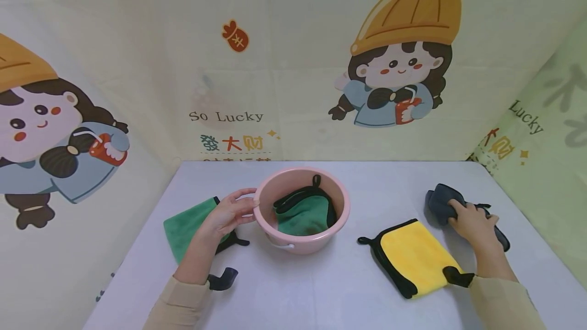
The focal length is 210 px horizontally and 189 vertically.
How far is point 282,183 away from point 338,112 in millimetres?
271

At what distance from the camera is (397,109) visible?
564 millimetres

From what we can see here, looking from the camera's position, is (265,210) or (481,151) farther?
(481,151)

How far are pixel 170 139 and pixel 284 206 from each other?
1.395 ft

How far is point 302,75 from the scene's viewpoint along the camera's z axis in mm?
505

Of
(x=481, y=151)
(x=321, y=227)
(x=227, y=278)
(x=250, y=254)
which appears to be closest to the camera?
(x=227, y=278)

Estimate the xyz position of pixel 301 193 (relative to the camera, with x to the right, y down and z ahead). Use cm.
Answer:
(1.7, 7.9, 52.8)

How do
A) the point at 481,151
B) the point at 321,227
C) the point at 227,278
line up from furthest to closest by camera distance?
the point at 481,151, the point at 321,227, the point at 227,278

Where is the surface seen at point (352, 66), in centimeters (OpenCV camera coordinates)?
(13.3, -25.1, 48.5)

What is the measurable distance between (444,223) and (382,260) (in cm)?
19.1

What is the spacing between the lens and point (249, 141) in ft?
2.20

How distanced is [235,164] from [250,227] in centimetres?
27.3

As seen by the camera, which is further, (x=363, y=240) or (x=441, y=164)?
(x=441, y=164)

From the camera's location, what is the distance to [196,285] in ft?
1.09

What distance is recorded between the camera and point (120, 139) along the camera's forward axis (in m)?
0.52

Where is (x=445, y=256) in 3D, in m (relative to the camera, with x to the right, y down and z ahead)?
(0.329, 0.224, 0.463)

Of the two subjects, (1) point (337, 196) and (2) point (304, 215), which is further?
(2) point (304, 215)

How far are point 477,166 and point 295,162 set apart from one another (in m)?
0.57

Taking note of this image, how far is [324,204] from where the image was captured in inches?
19.47

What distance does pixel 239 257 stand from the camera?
0.50m

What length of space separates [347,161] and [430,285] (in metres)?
0.42

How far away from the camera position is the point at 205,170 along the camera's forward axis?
2.354 feet

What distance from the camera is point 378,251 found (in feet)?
1.56
